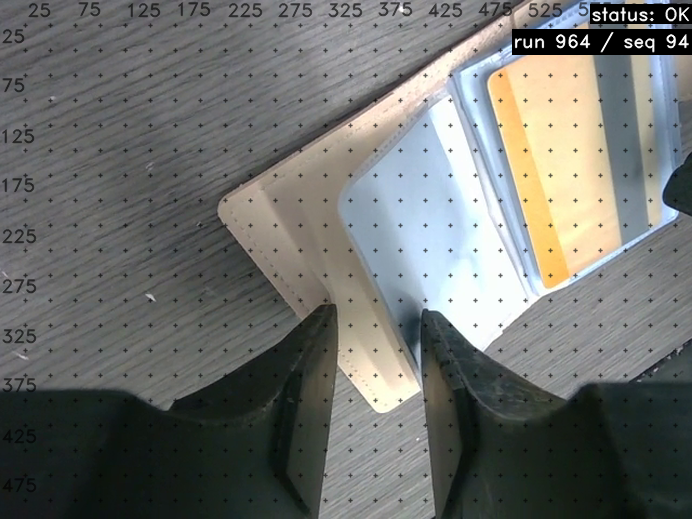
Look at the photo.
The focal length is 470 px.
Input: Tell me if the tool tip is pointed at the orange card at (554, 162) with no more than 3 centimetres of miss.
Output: No.
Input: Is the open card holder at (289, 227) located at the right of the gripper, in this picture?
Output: No.
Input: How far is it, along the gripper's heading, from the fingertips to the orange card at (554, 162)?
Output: Approximately 3.9 centimetres.
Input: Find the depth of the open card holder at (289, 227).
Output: Approximately 13.7 centimetres.
